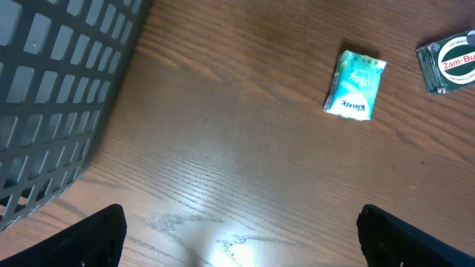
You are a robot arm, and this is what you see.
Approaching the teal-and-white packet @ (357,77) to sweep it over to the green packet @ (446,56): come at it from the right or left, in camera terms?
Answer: left
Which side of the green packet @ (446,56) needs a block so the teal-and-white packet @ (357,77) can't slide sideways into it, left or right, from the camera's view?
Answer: left
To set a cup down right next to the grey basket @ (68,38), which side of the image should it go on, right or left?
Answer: left
